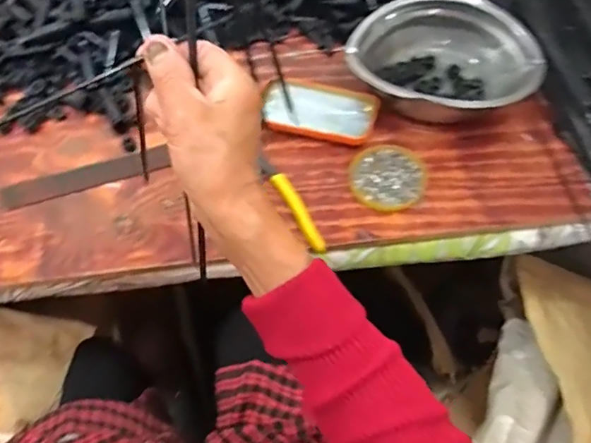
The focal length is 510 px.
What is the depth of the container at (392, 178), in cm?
57.8
